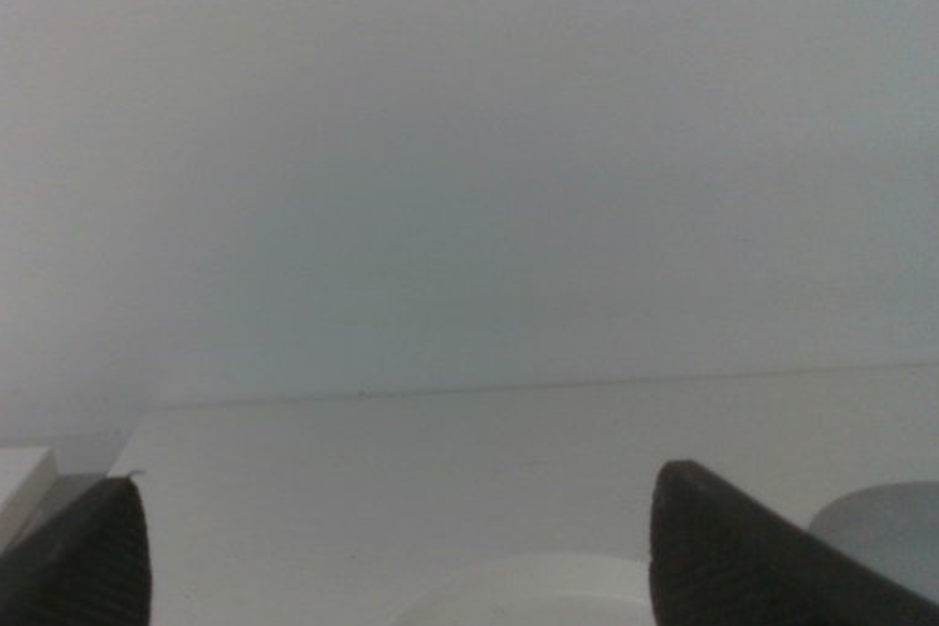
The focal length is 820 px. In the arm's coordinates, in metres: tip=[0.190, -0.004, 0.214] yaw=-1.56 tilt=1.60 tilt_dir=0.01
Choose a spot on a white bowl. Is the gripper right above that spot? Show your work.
White bowl: pixel (530, 601)
Going straight down, the gripper lands: below the image
Gap right in the image ≈ 0.062 m
Gap up in the image ≈ 0.229 m
Image right, in the arm's axes = (cos(yaw), sin(yaw)) = (cos(-1.56), sin(-1.56)) = (0.011, -1.000)
Image up, in the arm's axes = (-sin(yaw), cos(yaw)) = (1.000, 0.011)
Move = gap right · image right + gap up · image up = 0.062 · (0.011, -1.000) + 0.229 · (1.000, 0.011) = (0.230, -0.059) m
Target = tip + move = (0.190, -0.004) + (0.230, -0.059) = (0.420, -0.063) m
Length of the move = √(0.230² + (-0.059)²) = 0.237 m
Lined up (within 0.02 m)? 0.237 ≥ 0.02, so no
